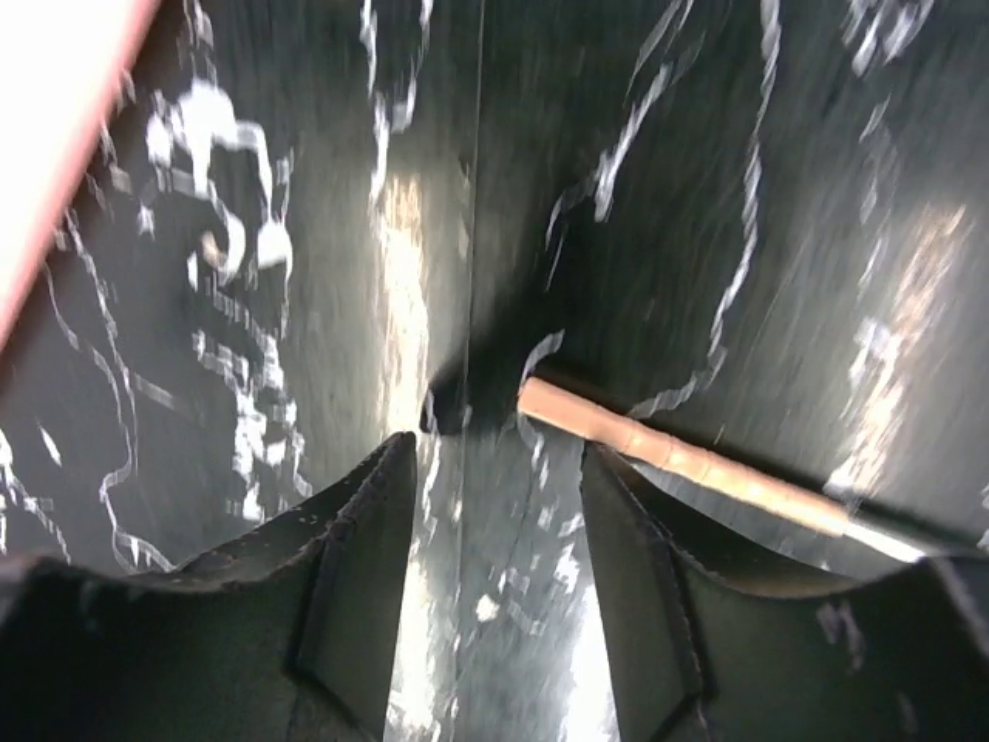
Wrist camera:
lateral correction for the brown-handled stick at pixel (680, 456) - Right.
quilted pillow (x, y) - Quilted pillow not visible.
